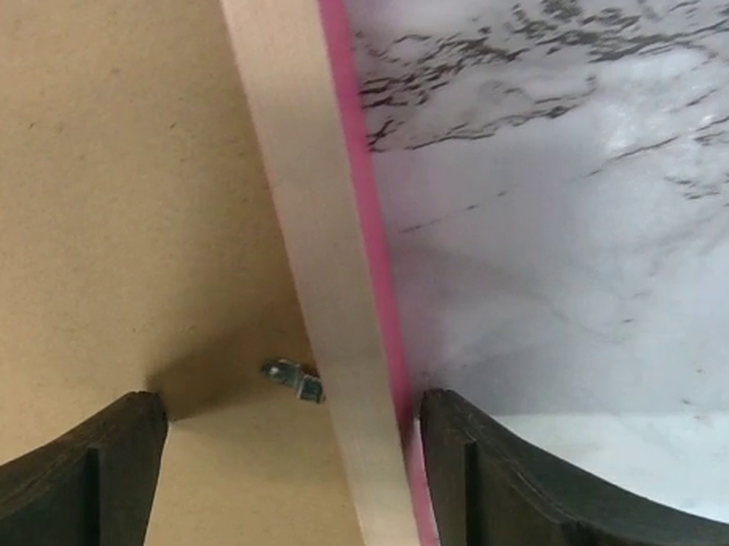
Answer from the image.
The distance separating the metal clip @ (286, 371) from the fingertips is 1.4 cm.
